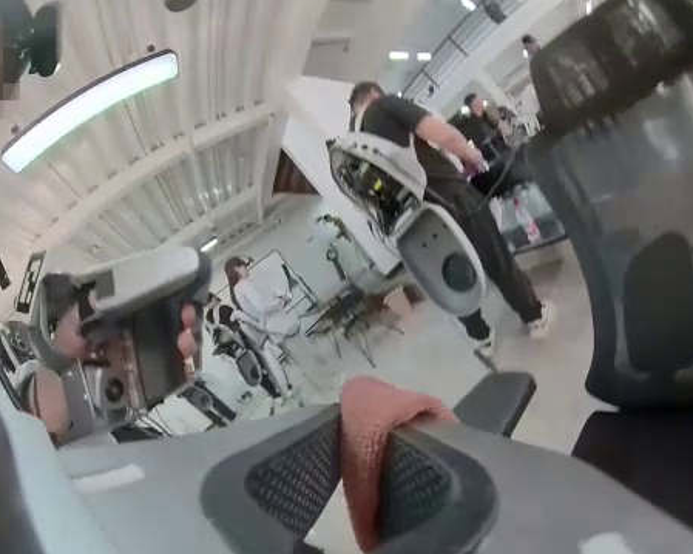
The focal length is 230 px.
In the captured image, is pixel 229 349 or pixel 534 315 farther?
pixel 229 349

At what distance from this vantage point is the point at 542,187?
0.384 meters

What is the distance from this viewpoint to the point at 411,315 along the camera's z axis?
2459mm

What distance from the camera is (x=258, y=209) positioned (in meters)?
4.540

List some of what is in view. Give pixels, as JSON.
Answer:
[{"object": "cloth", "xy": [369, 442]}]

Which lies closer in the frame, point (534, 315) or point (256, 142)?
point (534, 315)

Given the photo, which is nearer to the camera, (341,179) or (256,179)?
(341,179)

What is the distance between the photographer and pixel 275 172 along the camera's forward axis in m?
3.718

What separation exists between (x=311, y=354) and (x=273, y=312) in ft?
1.831

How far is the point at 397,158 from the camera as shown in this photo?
84.6cm

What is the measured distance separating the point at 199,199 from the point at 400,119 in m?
3.476

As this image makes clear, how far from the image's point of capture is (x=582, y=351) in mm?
760

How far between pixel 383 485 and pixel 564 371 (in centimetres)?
124.1

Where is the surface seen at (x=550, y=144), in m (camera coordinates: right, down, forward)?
(0.395, -0.273, 0.337)

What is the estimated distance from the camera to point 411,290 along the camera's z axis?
8.668 ft

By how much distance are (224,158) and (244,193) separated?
1107 mm

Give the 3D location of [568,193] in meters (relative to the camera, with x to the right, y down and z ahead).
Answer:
(0.419, -0.168, 0.328)

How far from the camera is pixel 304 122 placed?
216.8 centimetres
